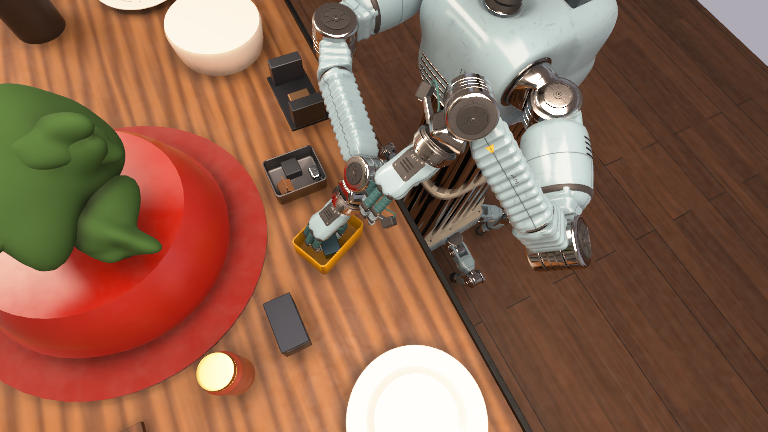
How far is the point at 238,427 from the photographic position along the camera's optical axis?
0.750 meters

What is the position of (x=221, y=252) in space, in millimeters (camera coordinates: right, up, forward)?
(-324, -73, 821)

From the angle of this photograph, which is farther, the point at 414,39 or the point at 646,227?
the point at 414,39

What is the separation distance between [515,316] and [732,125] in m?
1.823

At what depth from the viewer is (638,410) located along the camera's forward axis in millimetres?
1715

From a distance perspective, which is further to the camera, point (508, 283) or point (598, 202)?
point (598, 202)

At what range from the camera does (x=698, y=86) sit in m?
2.499

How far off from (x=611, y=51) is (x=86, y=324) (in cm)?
293.9

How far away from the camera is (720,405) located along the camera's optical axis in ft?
5.737

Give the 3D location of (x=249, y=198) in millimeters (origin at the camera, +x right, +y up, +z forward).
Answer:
(-301, 39, 923)

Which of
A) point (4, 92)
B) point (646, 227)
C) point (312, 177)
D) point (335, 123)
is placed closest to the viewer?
point (4, 92)

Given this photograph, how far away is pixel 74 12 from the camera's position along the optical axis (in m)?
1.121

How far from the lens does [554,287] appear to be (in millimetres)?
1906

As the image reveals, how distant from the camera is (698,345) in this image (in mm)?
1847

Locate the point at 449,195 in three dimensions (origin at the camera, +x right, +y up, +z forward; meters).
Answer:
(0.210, 0.066, 1.320)

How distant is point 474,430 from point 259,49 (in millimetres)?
1023

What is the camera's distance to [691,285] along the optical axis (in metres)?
1.963

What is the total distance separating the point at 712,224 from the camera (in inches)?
83.06

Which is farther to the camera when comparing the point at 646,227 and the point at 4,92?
the point at 646,227

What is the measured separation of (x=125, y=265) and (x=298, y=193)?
35.8cm

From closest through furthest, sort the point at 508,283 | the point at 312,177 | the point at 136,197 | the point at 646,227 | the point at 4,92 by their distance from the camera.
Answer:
the point at 4,92
the point at 136,197
the point at 312,177
the point at 508,283
the point at 646,227

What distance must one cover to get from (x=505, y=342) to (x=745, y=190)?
1.628 m

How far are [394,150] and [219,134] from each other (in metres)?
0.975
